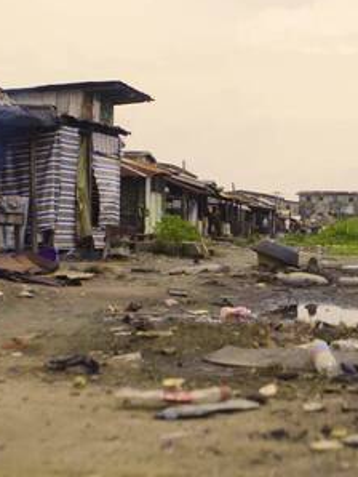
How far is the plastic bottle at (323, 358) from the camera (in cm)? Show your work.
Opposite edges: (314, 339), (333, 376)
True size ≈ 23.3 cm
Size in pixels = √((333 − 314)² + (376 − 339)²) = 42 px
Focal length ≈ 790 px
Depth = focal length × true size / size in pixels = 790 × 23.3 / 42 = 438.3 cm
